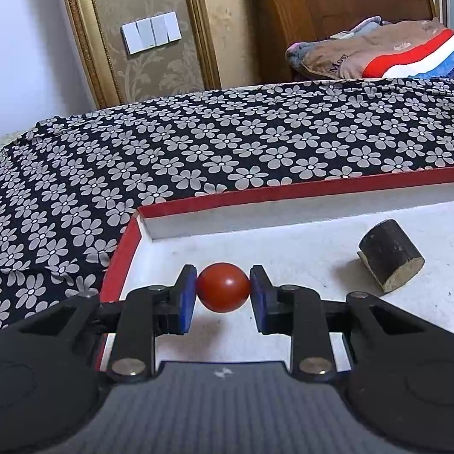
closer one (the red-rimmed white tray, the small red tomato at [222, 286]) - The small red tomato.
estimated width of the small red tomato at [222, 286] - 2.3 cm.
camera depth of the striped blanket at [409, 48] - 102.1 cm.
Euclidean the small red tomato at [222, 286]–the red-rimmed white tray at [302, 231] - 12.1 cm.
